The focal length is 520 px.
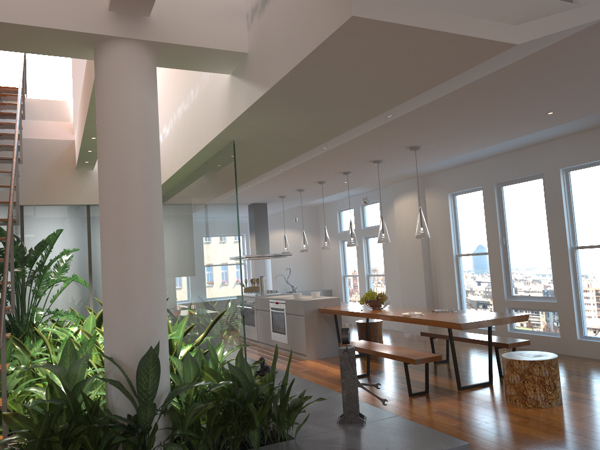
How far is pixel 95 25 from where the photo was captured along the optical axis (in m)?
2.66

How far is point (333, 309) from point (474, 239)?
263cm

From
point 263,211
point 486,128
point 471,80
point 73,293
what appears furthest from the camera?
point 263,211

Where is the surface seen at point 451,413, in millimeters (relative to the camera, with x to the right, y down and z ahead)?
(1285, 1599, 4409)

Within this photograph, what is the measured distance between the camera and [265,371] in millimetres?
4660

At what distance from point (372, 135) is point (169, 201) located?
2397 millimetres

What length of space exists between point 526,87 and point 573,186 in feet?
10.8

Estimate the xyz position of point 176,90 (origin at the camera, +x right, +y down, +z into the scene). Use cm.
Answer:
(-112, -122, 471)

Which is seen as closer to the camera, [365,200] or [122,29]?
[122,29]

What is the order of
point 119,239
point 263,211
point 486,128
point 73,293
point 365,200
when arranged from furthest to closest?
point 263,211 > point 365,200 > point 73,293 > point 486,128 > point 119,239

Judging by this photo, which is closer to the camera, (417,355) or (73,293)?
(417,355)

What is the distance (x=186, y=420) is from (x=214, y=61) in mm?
2017

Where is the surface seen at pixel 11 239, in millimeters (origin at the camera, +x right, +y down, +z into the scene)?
(-1930, 100, 3476)

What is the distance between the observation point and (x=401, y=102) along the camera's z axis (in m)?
3.12

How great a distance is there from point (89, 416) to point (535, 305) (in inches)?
239

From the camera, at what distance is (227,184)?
3.92 m

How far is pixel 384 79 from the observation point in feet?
8.88

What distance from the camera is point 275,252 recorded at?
11907mm

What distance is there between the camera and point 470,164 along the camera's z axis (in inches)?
313

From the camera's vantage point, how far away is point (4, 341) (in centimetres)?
272

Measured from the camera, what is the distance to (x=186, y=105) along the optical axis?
439 centimetres

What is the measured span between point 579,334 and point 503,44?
525 centimetres

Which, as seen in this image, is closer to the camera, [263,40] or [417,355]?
[263,40]
